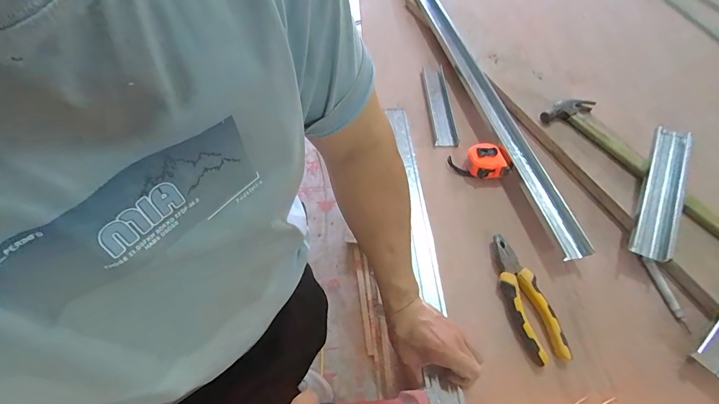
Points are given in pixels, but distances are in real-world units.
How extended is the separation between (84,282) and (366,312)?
45.03 inches

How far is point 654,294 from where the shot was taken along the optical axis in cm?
54.2

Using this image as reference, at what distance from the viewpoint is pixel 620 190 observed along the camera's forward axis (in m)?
0.61

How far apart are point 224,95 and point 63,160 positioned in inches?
3.27

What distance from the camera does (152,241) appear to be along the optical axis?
0.697 feet

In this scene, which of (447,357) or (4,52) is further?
(447,357)

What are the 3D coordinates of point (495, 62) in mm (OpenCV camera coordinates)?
(312, -320, 816)

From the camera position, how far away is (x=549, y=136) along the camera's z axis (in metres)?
0.69

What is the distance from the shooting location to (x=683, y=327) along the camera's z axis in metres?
0.51

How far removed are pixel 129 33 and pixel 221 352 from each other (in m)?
0.27

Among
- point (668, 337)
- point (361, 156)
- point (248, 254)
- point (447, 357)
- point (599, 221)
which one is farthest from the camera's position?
point (599, 221)

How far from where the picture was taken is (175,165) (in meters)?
0.21

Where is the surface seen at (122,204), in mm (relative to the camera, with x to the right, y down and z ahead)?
(-129, 1, 193)

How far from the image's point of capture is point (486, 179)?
663 millimetres

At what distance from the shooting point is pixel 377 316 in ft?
4.09

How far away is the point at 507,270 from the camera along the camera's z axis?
0.56 meters

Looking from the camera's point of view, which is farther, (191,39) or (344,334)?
(344,334)

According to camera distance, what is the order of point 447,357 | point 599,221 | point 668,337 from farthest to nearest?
point 599,221
point 668,337
point 447,357

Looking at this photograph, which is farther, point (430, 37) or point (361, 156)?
point (430, 37)

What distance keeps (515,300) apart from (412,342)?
182 millimetres

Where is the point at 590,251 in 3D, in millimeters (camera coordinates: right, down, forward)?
(363, 78, 558)

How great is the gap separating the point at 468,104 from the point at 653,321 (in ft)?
1.60

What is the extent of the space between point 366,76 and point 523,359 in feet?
1.44
